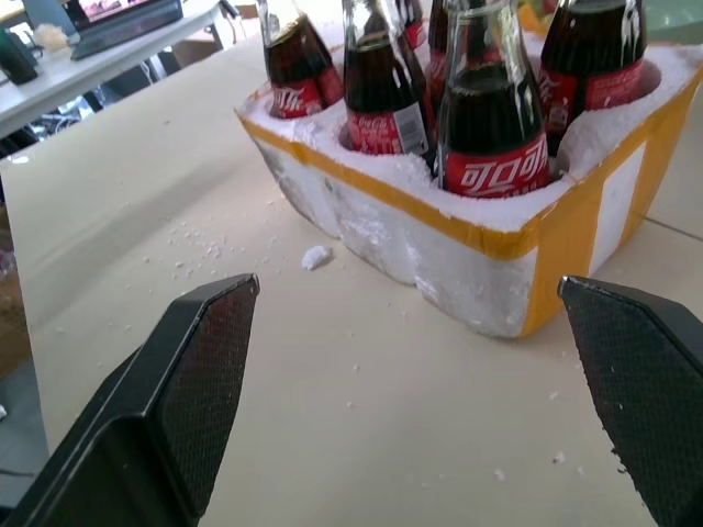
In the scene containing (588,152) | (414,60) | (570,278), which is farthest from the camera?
(414,60)

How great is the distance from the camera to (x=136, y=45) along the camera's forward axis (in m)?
1.236

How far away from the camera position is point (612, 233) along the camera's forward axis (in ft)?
0.778

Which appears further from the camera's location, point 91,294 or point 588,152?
point 91,294

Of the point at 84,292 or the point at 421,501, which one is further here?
the point at 84,292

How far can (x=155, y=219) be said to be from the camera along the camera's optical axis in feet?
1.477

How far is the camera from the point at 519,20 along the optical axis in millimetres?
165

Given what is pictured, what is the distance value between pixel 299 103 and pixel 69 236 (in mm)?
329

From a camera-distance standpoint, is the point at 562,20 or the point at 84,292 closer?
the point at 562,20

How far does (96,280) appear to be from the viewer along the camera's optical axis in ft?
1.316

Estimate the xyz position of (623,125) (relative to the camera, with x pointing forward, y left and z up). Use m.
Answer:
(0.195, -0.126, 0.063)

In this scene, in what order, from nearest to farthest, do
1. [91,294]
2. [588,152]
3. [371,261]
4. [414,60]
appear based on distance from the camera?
1. [588,152]
2. [414,60]
3. [371,261]
4. [91,294]

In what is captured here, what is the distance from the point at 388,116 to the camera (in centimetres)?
23.6

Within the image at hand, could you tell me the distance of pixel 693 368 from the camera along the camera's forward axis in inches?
2.45

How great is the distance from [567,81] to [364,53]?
0.104 meters

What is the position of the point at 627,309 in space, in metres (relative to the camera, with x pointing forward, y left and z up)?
(0.077, -0.051, -0.008)

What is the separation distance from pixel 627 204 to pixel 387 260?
139 millimetres

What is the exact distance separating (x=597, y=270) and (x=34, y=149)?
80.6 cm

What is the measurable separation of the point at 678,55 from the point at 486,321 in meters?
0.170

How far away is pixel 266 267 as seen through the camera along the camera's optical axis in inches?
13.82

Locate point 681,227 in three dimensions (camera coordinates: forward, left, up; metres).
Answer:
(0.271, -0.213, 0.022)

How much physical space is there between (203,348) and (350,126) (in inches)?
8.19

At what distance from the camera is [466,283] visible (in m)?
0.216
